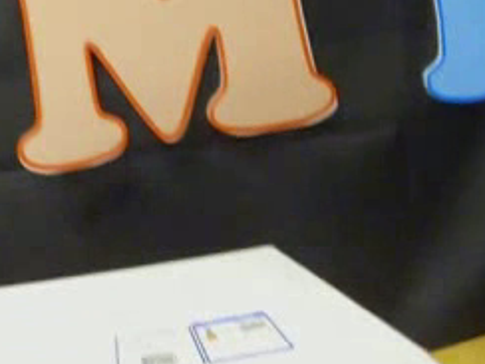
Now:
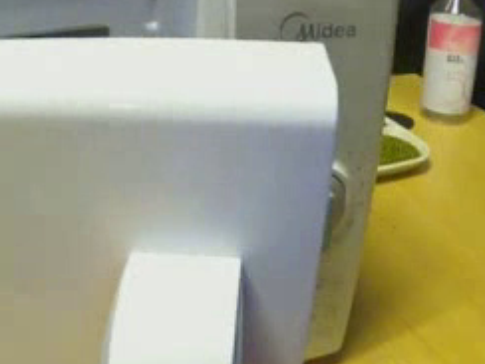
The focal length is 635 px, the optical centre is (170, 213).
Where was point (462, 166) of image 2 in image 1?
out of view
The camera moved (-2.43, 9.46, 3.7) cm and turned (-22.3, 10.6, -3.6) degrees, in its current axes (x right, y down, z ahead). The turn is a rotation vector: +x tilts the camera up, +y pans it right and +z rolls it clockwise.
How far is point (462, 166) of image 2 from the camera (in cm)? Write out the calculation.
Same point in image 1: out of view, so can't triangulate
Estimated depth ≈ 56.8 cm
